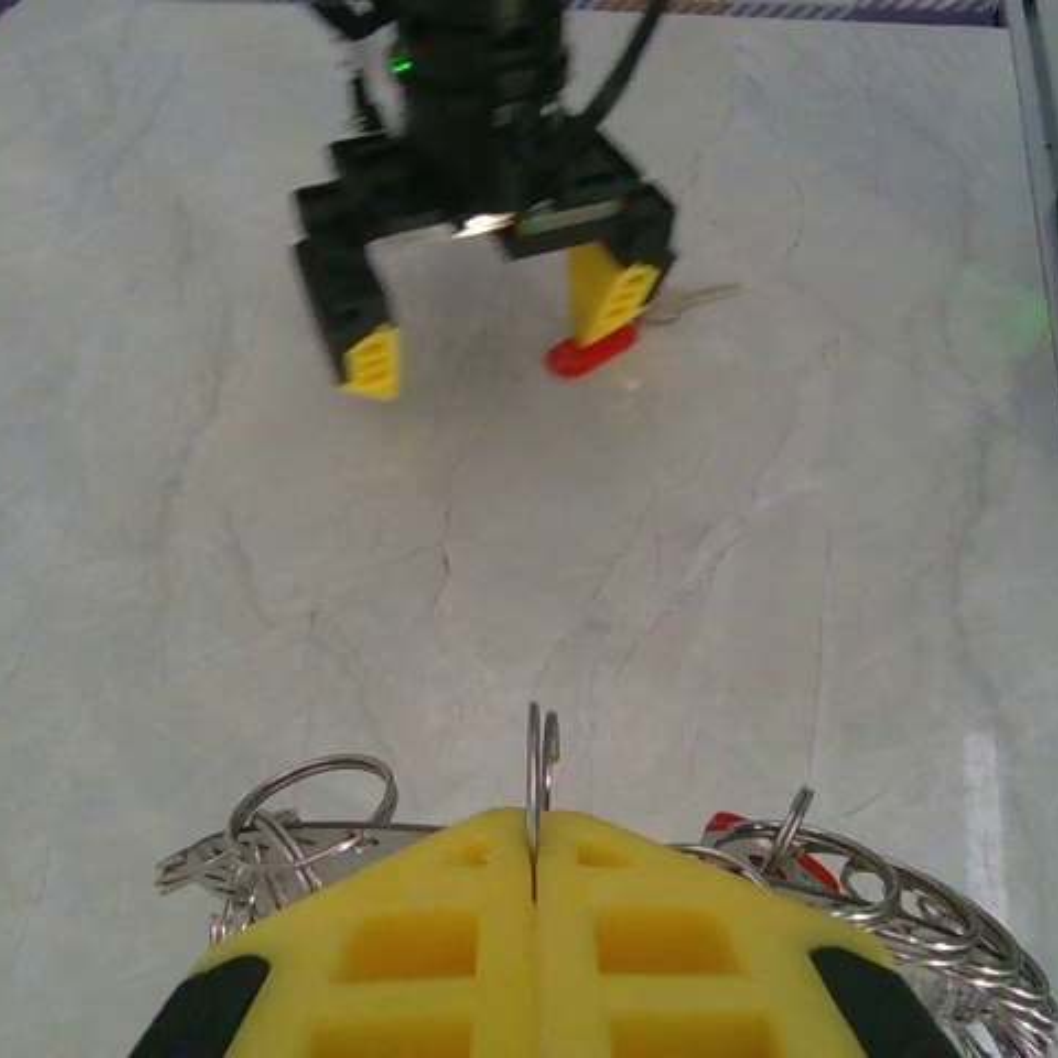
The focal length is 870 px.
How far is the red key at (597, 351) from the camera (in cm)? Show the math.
Real size ≈ 4.1 cm
Edges: (548, 364), (635, 342)
Size in pixels = sqrt((635 - 548)^2 + (364 - 342)^2) = 90 px
Depth = focal length * real size / size in pixels = 870 * 4.1 / 90 = 39.6 cm
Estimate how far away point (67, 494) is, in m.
0.372
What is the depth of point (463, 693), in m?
0.307
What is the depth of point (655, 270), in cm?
34.9
